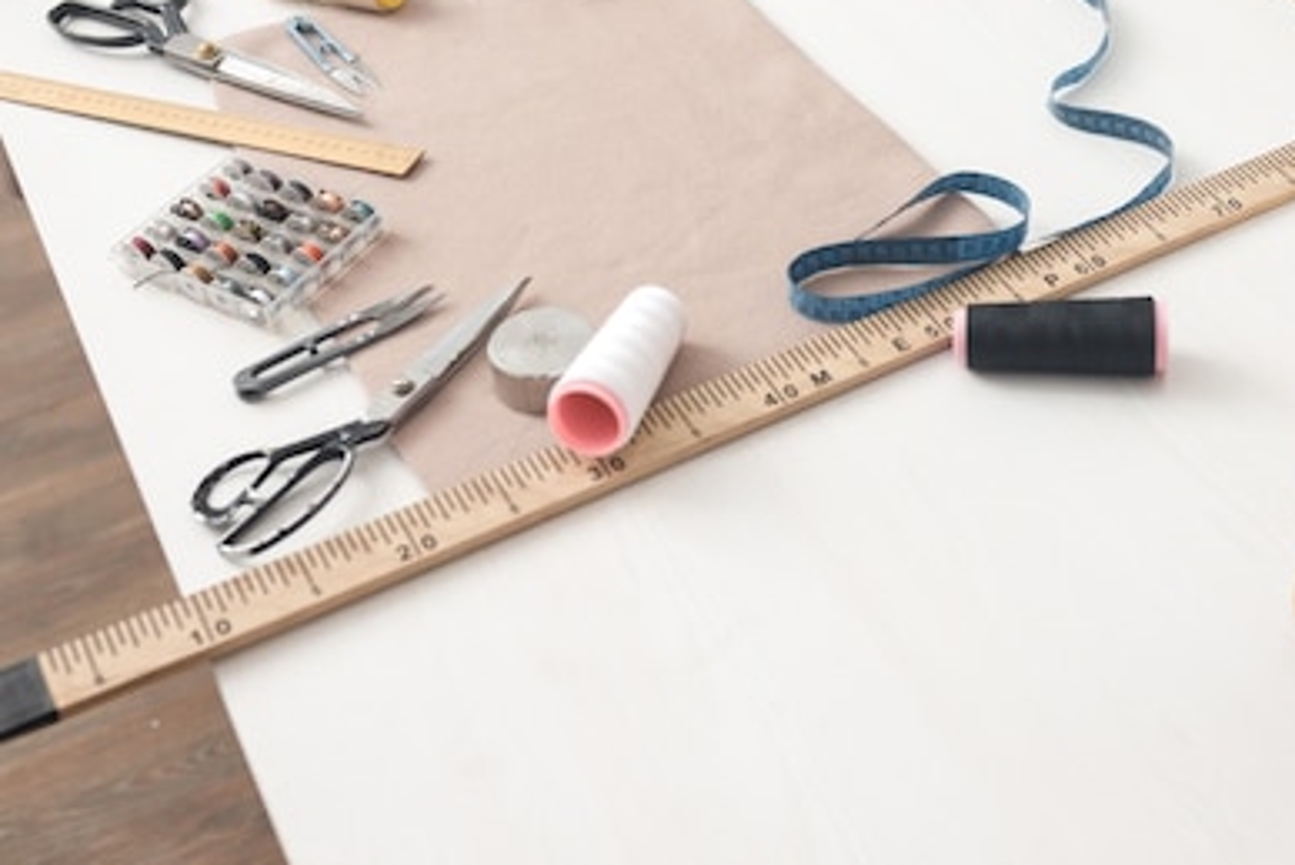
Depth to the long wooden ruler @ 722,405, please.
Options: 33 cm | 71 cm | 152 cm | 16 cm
152 cm
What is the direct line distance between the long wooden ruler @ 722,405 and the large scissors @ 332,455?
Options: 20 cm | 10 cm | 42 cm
20 cm
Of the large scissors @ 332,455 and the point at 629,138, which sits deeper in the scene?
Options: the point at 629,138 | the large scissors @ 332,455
the point at 629,138
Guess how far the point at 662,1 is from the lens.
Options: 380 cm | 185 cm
185 cm
